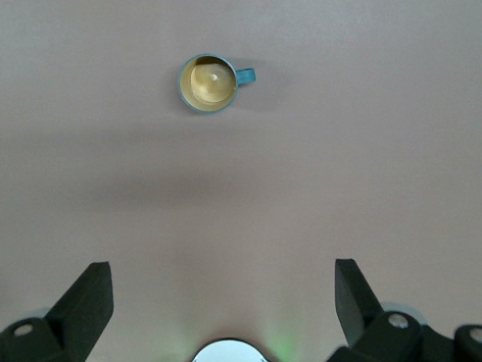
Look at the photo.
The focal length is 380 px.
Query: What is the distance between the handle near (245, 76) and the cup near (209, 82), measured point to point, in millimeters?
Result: 72 millimeters.
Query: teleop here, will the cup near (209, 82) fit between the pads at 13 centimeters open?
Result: Yes.
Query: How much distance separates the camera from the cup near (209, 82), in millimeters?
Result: 608 millimeters.
